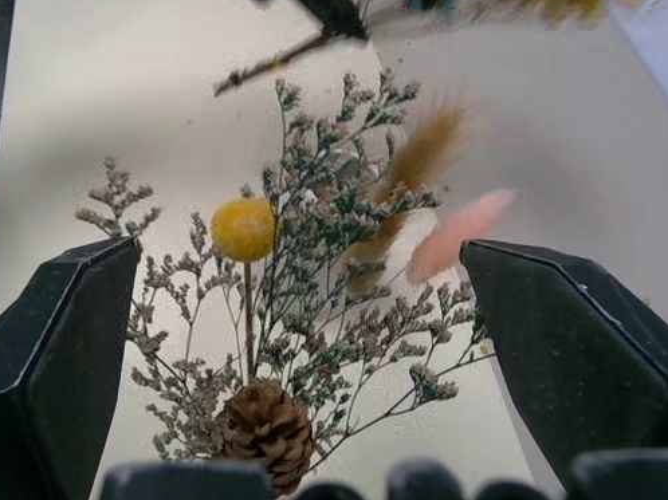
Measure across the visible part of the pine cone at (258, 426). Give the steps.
True span ≈ 3.9 cm
Edges: (227, 403), (309, 464)
Apparent span = √((309 − 227)² + (464 − 403)²) = 102 px
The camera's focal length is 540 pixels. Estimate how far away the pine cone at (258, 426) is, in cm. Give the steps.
Distance from the camera = focal length × true span / apparent span = 540 × 3.9 / 102 = 20.6 cm
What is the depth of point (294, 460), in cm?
19.6
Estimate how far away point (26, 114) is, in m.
0.473
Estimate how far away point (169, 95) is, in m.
0.512
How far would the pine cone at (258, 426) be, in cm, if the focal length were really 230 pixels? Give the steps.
Distance from the camera = focal length × true span / apparent span = 230 × 3.9 / 102 = 8.8 cm
